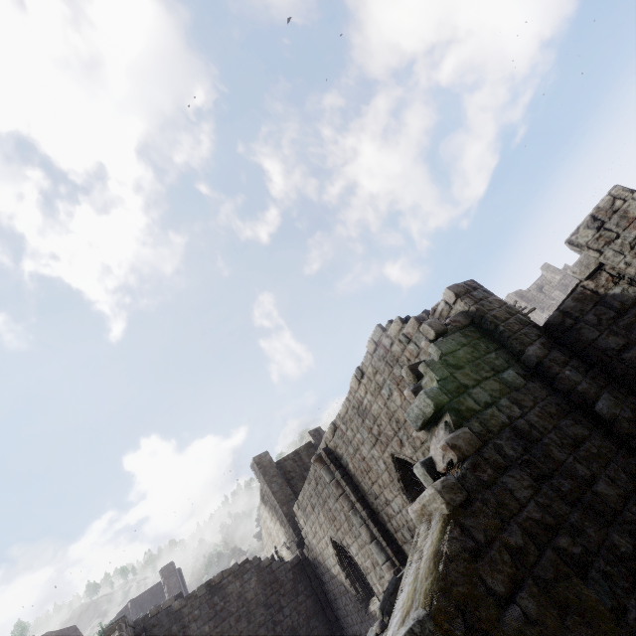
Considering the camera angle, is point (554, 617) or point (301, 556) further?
point (301, 556)

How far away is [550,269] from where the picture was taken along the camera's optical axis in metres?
66.3

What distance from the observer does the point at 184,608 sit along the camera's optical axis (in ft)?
55.2

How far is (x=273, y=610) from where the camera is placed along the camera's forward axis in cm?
1759

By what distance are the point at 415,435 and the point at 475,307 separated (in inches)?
185

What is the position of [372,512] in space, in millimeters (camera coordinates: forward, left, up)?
(12766, -2174, -7799)

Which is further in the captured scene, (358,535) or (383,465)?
(358,535)

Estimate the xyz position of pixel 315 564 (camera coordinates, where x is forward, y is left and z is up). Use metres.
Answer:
(18.61, 0.15, -14.45)

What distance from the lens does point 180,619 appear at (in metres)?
16.5

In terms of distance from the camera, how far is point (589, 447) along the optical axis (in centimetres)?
539

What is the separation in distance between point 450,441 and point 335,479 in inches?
410

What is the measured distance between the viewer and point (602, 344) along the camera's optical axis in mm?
6695

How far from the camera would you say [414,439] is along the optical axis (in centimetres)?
1010

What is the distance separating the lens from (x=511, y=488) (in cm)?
448

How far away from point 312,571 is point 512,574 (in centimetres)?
1987

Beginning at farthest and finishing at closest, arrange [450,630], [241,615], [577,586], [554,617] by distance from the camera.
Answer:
[241,615], [577,586], [554,617], [450,630]

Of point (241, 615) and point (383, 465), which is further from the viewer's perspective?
point (241, 615)

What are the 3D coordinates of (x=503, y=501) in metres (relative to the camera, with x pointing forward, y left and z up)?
(4.30, -2.51, -2.48)

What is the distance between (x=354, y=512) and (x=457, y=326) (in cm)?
989

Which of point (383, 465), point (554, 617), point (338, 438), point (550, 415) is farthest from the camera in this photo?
point (338, 438)

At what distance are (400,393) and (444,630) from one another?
727cm

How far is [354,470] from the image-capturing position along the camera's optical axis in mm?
13320

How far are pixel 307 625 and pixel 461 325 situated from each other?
20.0 m
